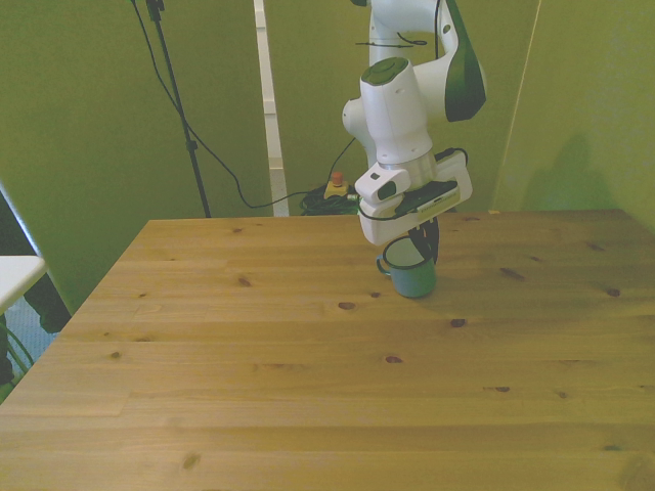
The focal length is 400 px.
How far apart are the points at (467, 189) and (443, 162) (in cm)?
6.5
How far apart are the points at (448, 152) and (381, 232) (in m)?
0.169
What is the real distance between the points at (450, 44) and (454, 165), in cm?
18.5
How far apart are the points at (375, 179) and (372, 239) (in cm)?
9.7
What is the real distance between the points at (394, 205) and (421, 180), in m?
0.059
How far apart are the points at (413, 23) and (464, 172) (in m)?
0.286
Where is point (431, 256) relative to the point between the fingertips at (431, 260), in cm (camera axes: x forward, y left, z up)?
-1.8, 0.5, 0.8
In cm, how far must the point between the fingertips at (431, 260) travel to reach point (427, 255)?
2.8
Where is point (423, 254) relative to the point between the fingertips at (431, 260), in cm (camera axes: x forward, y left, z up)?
-1.8, 1.9, 1.2
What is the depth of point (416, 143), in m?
0.580
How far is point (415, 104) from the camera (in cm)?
55.4
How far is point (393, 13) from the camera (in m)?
0.706
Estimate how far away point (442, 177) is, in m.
0.647
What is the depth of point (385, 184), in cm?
60.0
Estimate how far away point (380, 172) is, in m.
0.625
